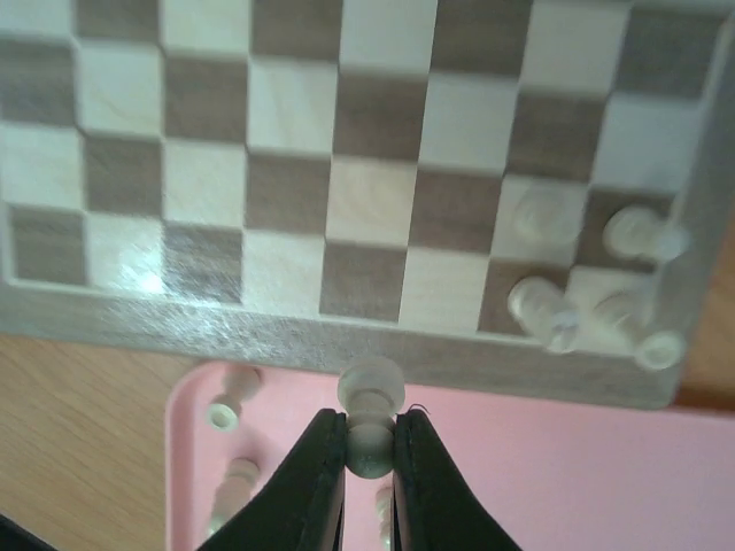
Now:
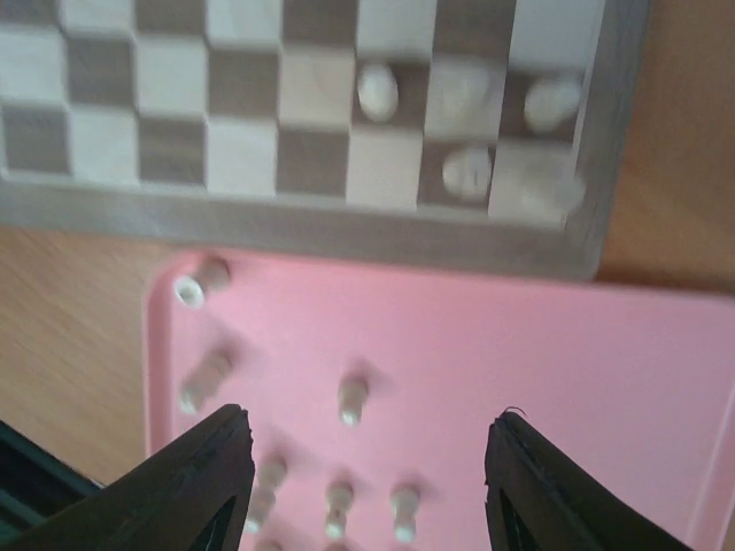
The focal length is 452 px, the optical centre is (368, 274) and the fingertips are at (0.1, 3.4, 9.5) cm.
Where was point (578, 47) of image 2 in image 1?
[669, 175]
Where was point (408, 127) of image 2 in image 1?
[473, 250]
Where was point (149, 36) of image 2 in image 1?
[181, 142]
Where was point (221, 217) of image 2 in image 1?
[256, 334]
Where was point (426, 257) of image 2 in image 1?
[484, 382]
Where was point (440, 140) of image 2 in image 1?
[508, 264]
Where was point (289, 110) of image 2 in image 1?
[339, 225]
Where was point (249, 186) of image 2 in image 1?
[290, 304]
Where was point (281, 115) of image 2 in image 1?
[329, 230]
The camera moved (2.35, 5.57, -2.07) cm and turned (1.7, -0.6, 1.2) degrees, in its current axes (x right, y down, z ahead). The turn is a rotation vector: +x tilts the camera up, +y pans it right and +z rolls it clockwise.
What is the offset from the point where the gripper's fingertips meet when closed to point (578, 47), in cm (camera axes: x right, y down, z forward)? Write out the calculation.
In image 1: (669, 175)
Lens distortion: small
Corrected for the turn = (669, 175) rotated by (-1.7, 0.6, -1.2) degrees = (672, 182)
Parallax in y = 182 - 47 = 135 px
Pixels from centre = 182 - 274 = -92 px
Depth = (focal length · move down - pixels from centre · move ahead) / parallax = (452 · 5.57 - (-92) · (-2.07)) / 135 = (2517.64 - 190.44) / 135 = 2327.2 / 135 = 17.2 cm
Right of the camera ≈ 8.2 cm
Down from the camera ≈ -8.7 cm
Offset = (right, down, depth) - fingertips = (8.2, -8.7, 17.2) - (0.1, 3.4, 9.5) = (8.1, -12.1, 7.7) cm
Between the fingers? no
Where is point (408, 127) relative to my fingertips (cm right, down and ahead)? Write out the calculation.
In image 1: (473, 250)
Lens distortion: small
Corrected for the turn = (473, 250) rotated by (-1.7, 0.6, -1.2) degrees = (477, 261)
Parallax in y = 261 - 127 = 134 px
Pixels from centre = 261 - 274 = -13 px
Depth = (focal length · move down - pixels from centre · move ahead) / parallax = (452 · 5.57 - (-13) · (-2.07)) / 134 = (2517.64 - 26.91) / 134 = 2490.73 / 134 = 18.6 cm
Right of the camera = (x - centre x) · depth / focal length = (408 - 368) · 18.6 / 452 = 1.6 cm
Down from the camera = (y - centre y) · depth / focal length = (127 - 274) · 18.6 / 452 = -6.0 cm
Offset = (right, down, depth) - fingertips = (1.6, -6.0, 18.6) - (0.1, 3.4, 9.5) = (1.5, -9.4, 9.1) cm
Between the fingers? no
